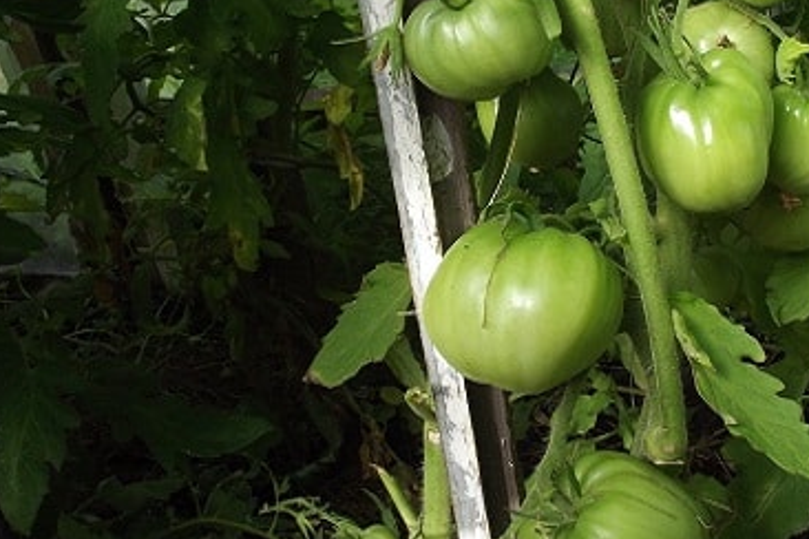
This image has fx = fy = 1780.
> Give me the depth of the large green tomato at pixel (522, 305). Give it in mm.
754 millimeters
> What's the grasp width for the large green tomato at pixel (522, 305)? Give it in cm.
8.6 centimeters
